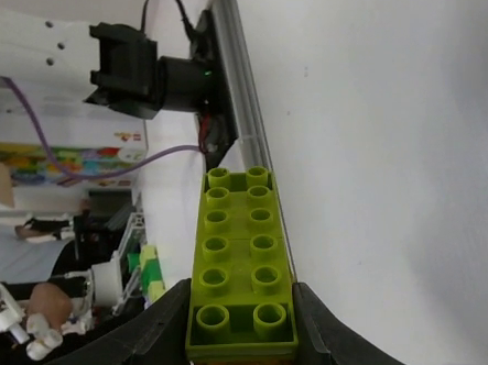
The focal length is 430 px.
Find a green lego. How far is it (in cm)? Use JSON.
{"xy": [242, 316], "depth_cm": 12.6}
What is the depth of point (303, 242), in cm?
36.5
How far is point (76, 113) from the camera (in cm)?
79.9
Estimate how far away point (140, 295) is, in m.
0.98
